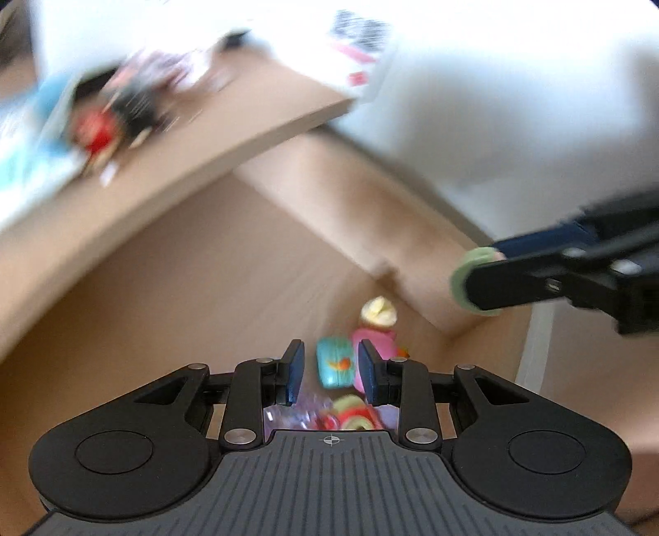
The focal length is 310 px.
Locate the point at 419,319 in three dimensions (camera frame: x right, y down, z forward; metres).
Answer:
(0.093, 0.047, 0.313)

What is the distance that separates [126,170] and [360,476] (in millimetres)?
170

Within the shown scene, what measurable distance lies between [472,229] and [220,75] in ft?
0.900

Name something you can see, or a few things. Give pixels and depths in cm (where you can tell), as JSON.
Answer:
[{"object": "green toy", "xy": [459, 280]}, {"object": "teal toy", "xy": [336, 367], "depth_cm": 24.0}]

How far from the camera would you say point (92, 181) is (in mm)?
122

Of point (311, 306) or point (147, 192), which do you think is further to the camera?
point (311, 306)

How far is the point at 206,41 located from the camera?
0.508 feet

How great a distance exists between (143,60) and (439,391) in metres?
0.240

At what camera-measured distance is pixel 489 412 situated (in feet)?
0.206

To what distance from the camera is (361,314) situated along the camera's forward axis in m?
0.287

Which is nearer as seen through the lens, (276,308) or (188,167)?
(188,167)

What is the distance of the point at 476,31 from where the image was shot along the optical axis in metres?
0.171

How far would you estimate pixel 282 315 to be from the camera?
271 millimetres

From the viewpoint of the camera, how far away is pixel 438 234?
0.259m

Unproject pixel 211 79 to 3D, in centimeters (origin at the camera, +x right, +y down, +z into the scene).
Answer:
(-9.0, -14.7, 18.6)

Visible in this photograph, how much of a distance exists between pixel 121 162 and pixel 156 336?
0.150 meters

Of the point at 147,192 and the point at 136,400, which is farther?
the point at 147,192

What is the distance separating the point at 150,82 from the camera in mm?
147
